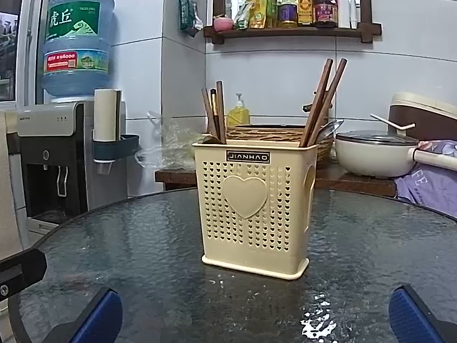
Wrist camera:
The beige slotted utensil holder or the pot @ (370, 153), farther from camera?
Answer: The pot.
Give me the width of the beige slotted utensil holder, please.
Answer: Approx. 13.6 cm.
